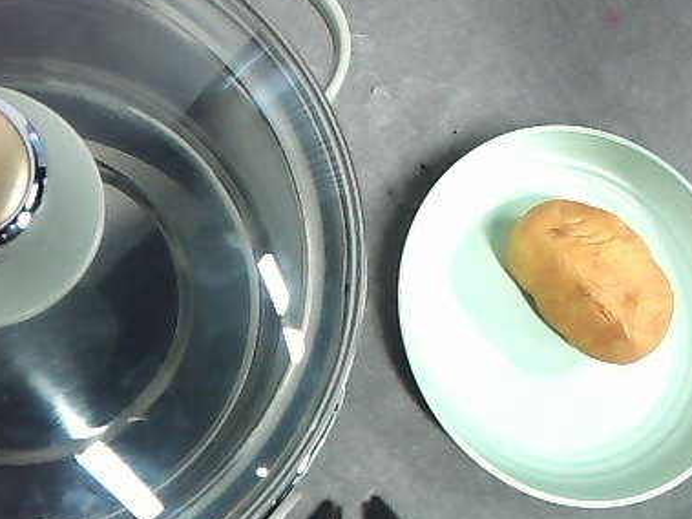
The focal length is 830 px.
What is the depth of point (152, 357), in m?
0.369
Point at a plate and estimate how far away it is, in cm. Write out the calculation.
Location: (572, 428)
Opposite edges: (489, 143), (663, 491)
Size in the image = √((663 − 489)² + (491 − 143)²) = 389 px
Real size ≈ 20.4 cm
Depth = focal length × real size ÷ size in the image = 830 × 20.4 ÷ 389 = 43.5 cm
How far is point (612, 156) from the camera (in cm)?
46.7
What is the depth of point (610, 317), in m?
0.418
